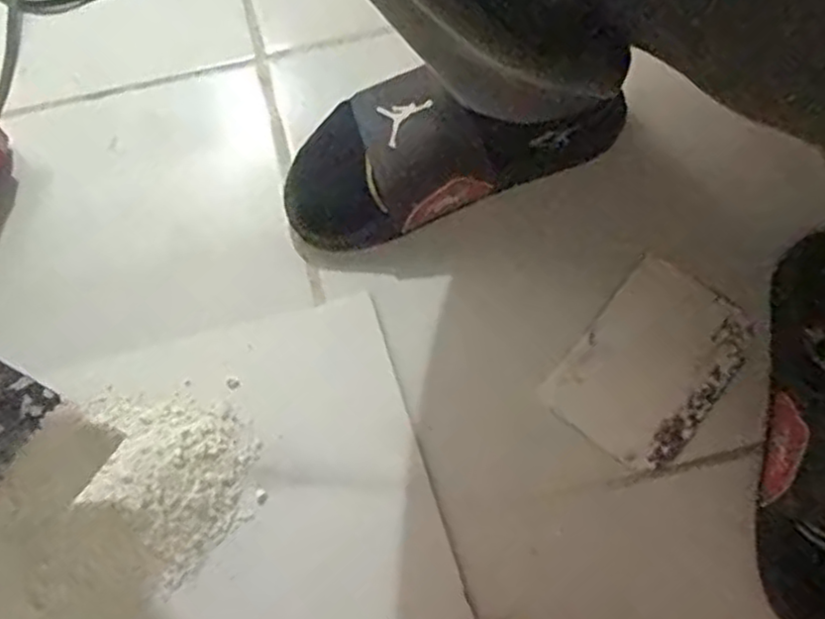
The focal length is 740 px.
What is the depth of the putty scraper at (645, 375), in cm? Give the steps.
Edges: (713, 289), (597, 446)
Physical size ≈ 13.6 cm
Apparent size = √((713 - 597)² + (446 - 289)²) = 195 px
Depth = focal length × physical size / apparent size = 740 × 13.6 / 195 = 51.6 cm
